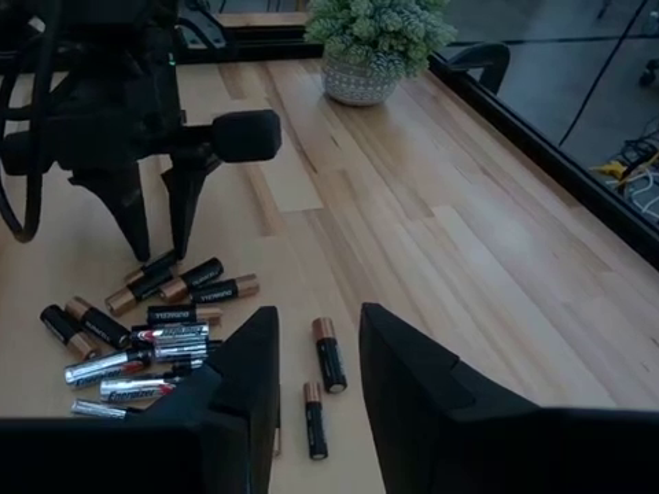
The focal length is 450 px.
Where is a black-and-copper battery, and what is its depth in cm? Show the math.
Position in the image: (243, 287)
Opposite edges: (191, 298), (258, 283)
Size in the image = √((258 − 191)² + (298 − 283)²) = 69 px
True size ≈ 4.8 cm
Distance from the camera = focal length × true size / size in the image = 450 × 4.8 / 69 = 31.3 cm
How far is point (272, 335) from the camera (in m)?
0.088
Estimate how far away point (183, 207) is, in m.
0.313
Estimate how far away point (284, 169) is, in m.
0.434
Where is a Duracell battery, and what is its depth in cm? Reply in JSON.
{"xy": [63, 327], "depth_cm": 28.2}
